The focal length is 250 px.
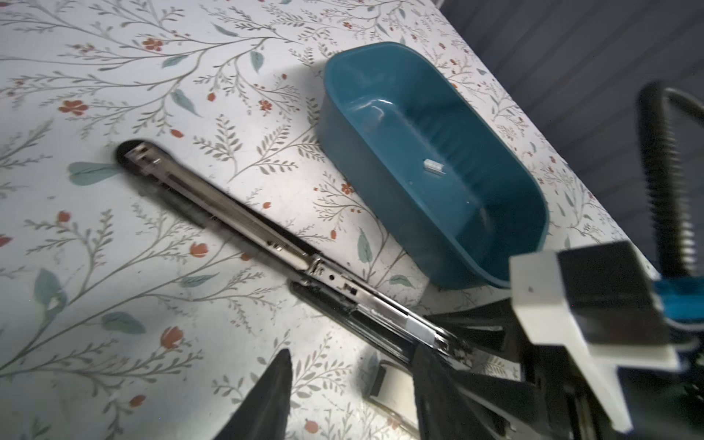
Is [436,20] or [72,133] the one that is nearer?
[72,133]

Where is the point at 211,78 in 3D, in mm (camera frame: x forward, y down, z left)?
(237, -127, 136)

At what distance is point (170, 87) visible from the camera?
217 millimetres

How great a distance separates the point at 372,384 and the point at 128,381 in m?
0.150

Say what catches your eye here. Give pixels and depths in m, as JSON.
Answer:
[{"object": "spare strip", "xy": [433, 167], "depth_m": 0.305}, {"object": "tray", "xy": [380, 213], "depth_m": 0.236}]

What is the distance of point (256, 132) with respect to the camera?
0.233 m

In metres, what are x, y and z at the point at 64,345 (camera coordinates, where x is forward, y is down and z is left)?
(0.132, 0.063, 0.154)

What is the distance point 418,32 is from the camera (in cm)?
46.0

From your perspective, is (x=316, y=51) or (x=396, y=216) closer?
(x=396, y=216)

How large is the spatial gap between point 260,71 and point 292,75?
0.035 m

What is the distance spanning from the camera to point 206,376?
0.150 meters

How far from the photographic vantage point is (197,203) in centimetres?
17.3

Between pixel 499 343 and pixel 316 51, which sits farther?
pixel 316 51

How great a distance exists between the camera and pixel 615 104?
455 millimetres

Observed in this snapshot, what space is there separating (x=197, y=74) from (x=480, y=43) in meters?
0.618

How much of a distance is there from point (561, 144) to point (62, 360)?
75.9cm

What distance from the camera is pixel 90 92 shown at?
0.189m

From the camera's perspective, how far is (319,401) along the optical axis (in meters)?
0.167
